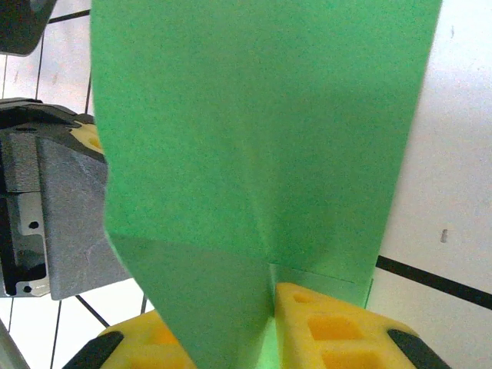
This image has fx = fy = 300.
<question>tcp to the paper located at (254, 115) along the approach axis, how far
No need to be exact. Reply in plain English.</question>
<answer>The axial distance from the jaws to the paper located at (254, 115) is 3cm.</answer>
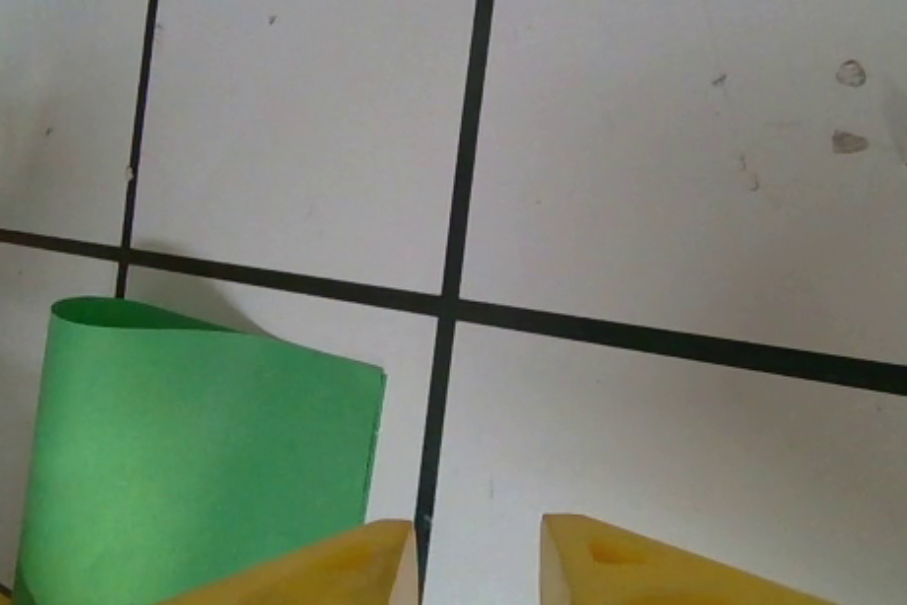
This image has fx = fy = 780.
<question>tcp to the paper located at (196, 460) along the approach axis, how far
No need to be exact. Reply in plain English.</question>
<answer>The axial distance from the jaws to the paper located at (196, 460) is 7cm.</answer>
